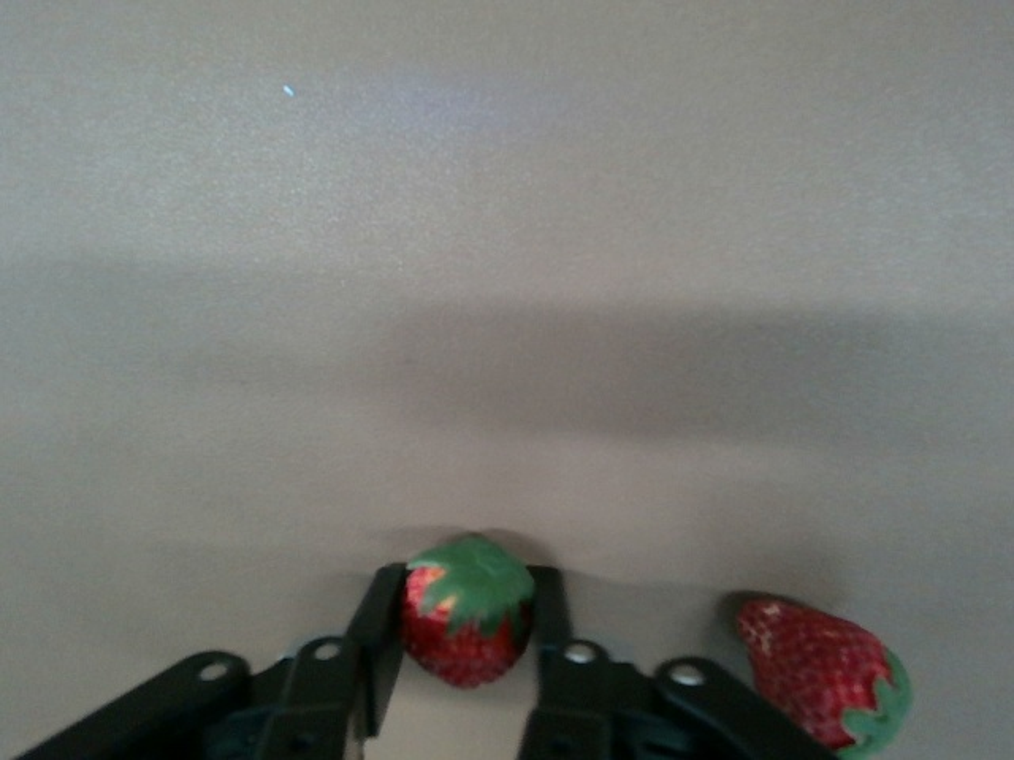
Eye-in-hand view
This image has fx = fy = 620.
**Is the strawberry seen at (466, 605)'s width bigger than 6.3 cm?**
No

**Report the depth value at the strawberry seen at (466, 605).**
Around 13.4 cm.

